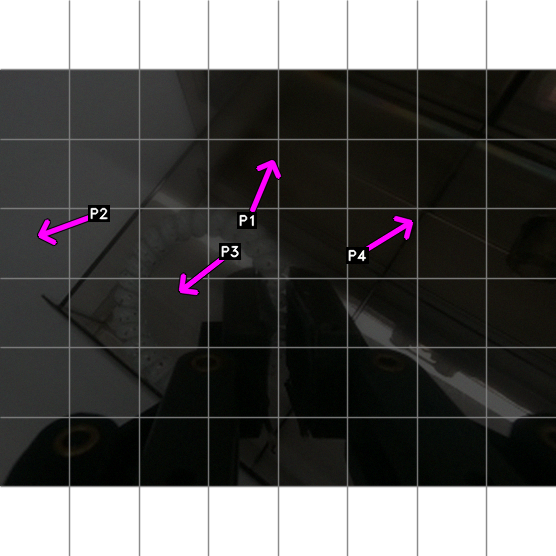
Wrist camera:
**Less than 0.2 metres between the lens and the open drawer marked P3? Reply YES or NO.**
YES

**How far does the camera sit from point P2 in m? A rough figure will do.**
0.15 metres

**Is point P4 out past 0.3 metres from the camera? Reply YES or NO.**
NO

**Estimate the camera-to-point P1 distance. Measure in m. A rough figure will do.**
0.16 metres

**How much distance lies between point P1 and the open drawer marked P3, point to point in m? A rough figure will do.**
0.06 metres

